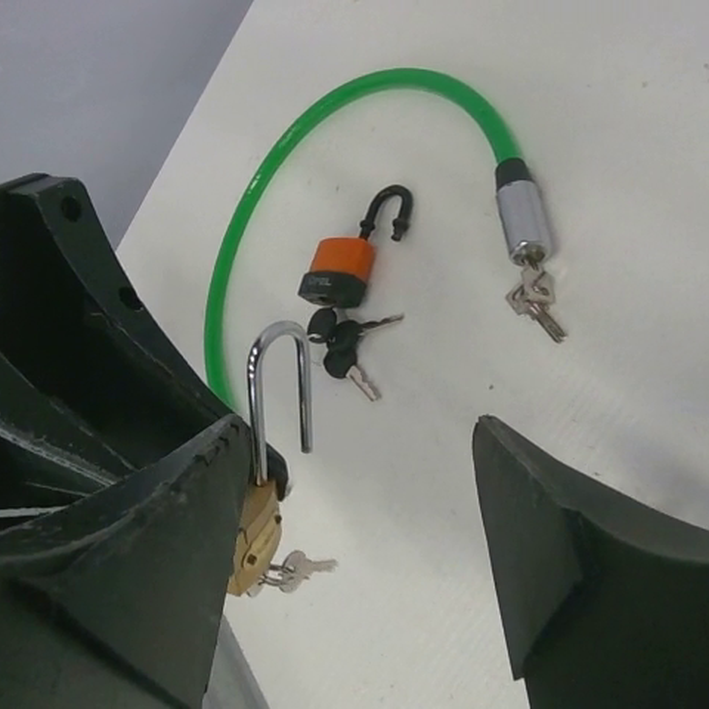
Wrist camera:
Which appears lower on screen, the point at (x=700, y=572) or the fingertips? In the photo, the point at (x=700, y=572) appears lower than the fingertips.
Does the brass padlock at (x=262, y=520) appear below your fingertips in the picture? Yes.
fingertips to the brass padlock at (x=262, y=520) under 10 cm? Yes.
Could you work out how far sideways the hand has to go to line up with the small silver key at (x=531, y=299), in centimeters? 8.2 cm right, roughly.
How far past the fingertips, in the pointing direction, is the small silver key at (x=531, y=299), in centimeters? 12.2 cm along the approach axis.
